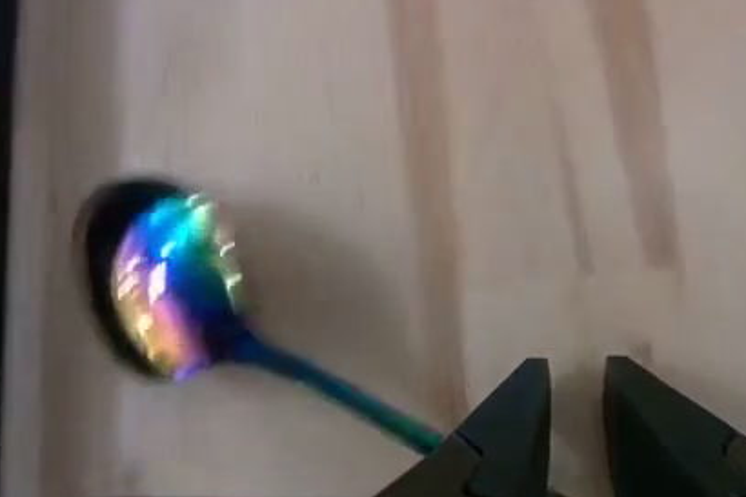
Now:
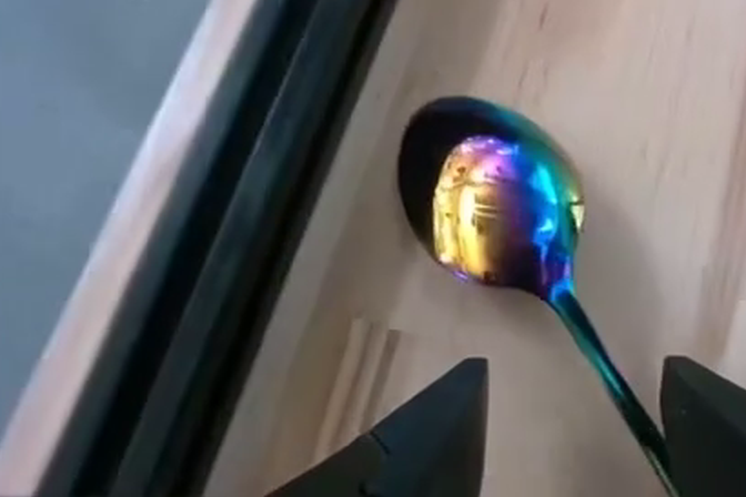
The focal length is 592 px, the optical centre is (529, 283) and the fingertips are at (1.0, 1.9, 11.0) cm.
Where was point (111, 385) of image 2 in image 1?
out of view
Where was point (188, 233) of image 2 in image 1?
out of view
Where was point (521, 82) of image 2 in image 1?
[168, 144]
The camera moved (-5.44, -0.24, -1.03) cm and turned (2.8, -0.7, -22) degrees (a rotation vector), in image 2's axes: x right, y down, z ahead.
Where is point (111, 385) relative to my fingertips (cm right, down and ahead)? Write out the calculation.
In image 1: out of view, so can't triangulate
Estimated depth ≈ 9.8 cm
Right of the camera ≈ -7.1 cm
Down from the camera ≈ 1.7 cm
From the fingertips = (right, down, depth) - fingertips = (-7.1, 1.7, 9.8) - (1.0, 1.9, 11.0) = (-8.1, -0.2, -1.2) cm
If I closed now, would that point be between the fingertips? no
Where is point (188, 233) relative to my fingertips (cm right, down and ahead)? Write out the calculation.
In image 1: out of view, so can't triangulate
Estimated depth ≈ 10.6 cm
Right of the camera = (x - centre x) * depth / focal length = (188 - 529) * 10.6 / 592 = -6.1 cm
Down from the camera = (y - centre y) * depth / focal length = (233 - 283) * 10.6 / 592 = -0.9 cm
From the fingertips = (right, down, depth) - fingertips = (-6.1, -0.9, 10.6) - (1.0, 1.9, 11.0) = (-7.1, -2.8, -0.4) cm
If I closed now, would that point be between the fingertips? no
